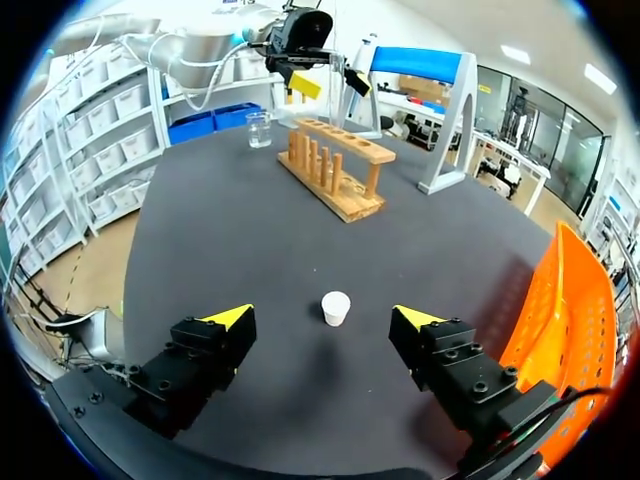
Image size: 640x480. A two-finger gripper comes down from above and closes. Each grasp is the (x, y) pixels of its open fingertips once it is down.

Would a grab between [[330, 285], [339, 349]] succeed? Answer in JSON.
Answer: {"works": true}

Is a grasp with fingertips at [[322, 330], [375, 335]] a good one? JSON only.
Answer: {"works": false, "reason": "slips"}

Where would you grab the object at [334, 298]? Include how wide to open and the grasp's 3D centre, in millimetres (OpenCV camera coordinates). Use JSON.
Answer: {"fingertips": [[308, 311], [359, 318]], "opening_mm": 43, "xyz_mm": [8, 68, 166]}

